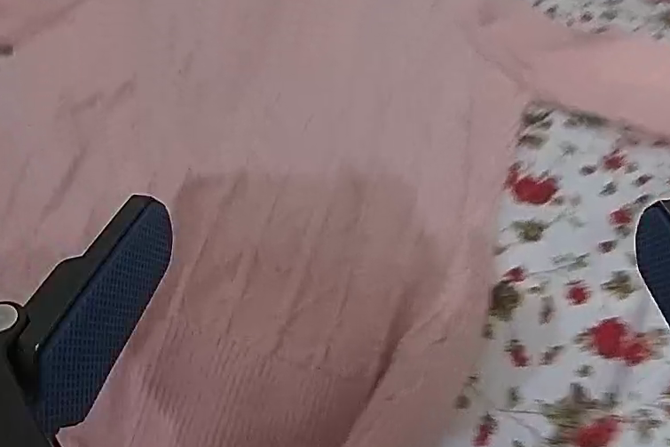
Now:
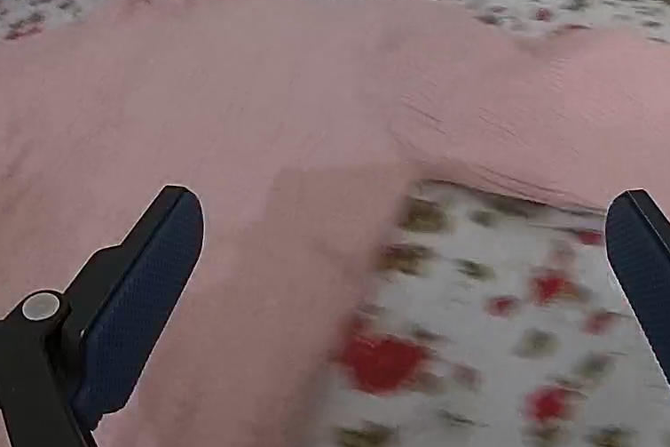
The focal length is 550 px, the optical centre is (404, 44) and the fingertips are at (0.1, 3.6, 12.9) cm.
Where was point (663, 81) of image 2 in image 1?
[664, 71]
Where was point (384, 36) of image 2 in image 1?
[480, 15]
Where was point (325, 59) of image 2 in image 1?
[441, 19]
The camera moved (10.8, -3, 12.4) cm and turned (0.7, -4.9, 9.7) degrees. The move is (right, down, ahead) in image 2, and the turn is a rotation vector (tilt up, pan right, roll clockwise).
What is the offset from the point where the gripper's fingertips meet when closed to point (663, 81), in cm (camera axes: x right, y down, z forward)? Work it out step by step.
Match in image 1: (664, 71)
Lens distortion: too large to triangulate
Depth ≈ 22.9 cm
Right of the camera ≈ 11.7 cm
Down from the camera ≈ 1.7 cm
Offset = (right, down, depth) - fingertips = (11.7, 1.7, 22.9) - (0.1, 3.6, 12.9) = (11.6, -1.9, 10.0) cm
Between the fingers? no
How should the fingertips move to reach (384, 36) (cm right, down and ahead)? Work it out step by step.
Match in image 1: (480, 15)
Lens distortion: small
Corrected for the turn = (480, 15) rotated by (-0.7, 4.9, -9.7) degrees = (523, 5)
Shift in x = 523 - 384 = 139 px
Pixels from centre = 523 - 404 = 119 px
Depth = (focal length × move right - pixels from centre × move ahead) / shift = (550 × 10.8 - 119 × 12.4) / 139 = (5940 - 1475.6) / 139 = 4464.4 / 139 = 32.1 cm
Right of the camera = (x - centre x) × depth / focal length = (384 - 404) × 32.1 / 550 = -1.2 cm
Down from the camera = (y - centre y) × depth / focal length = (36 - 44) × 32.1 / 550 = -0.5 cm
Offset = (right, down, depth) - fingertips = (-1.2, -0.5, 32.1) - (0.1, 3.6, 12.9) = (-1.3, -4.1, 19.2) cm
Between the fingers? no
